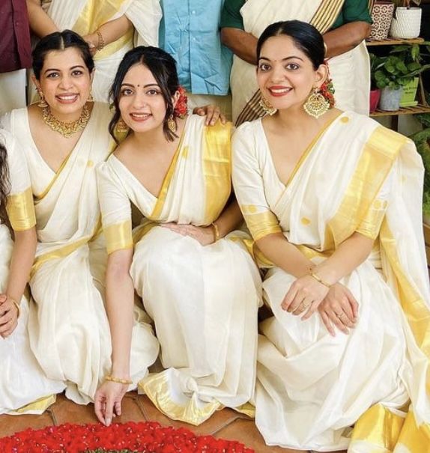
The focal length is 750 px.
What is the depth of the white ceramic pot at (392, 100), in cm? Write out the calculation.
Opposite edges: (389, 87), (389, 111)
Real size ≈ 11.9 cm
Apparent size = 111 - 87 = 24 px
Distance = focal length * real size / apparent size = 750 * 11.9 / 24 = 371.9 cm
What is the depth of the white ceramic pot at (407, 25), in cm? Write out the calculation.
Opposite edges: (405, 6), (405, 39)
Real size ≈ 15.3 cm
Apparent size = 39 - 6 = 33 px
Distance = focal length * real size / apparent size = 750 * 15.3 / 33 = 347.7 cm
